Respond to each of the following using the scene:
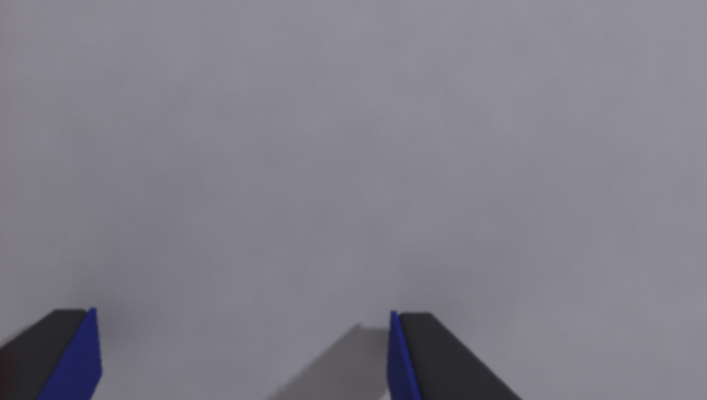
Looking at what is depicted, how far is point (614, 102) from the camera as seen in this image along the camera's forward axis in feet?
0.391

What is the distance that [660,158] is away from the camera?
125mm

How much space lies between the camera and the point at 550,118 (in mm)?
119

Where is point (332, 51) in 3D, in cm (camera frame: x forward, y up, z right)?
(11.0, 2.8, -0.4)

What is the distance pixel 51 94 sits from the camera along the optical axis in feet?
0.355

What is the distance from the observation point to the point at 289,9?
106mm

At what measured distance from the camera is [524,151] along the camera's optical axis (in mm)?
121

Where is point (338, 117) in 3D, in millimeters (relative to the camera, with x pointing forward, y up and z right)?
(115, 16, -3)

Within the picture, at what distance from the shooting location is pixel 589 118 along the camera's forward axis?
0.120 meters

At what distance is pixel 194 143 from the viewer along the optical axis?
0.114 metres

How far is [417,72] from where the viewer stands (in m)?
0.113
